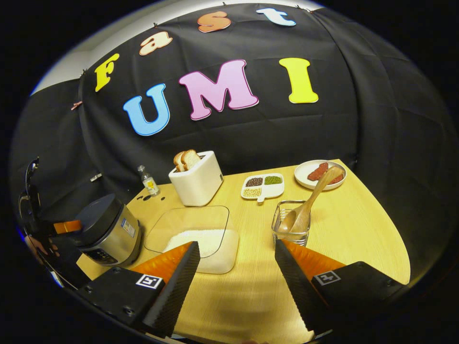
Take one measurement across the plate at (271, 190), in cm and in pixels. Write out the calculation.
Actual size ≈ 17.1 cm
Edges: (240, 191), (284, 185)
Size in the image = √((284 − 240)² + (191 − 185)²) = 44 px
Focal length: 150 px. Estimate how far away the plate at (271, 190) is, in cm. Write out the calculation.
Depth = focal length × actual size / size in the image = 150 × 17.1 / 44 = 58.3 cm
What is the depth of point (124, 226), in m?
0.355
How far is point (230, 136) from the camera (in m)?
0.781
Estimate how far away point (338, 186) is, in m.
0.464
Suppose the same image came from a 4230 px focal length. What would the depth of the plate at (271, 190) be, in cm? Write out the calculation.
Depth = focal length × actual size / size in the image = 4230 × 17.1 / 44 = 1643.9 cm
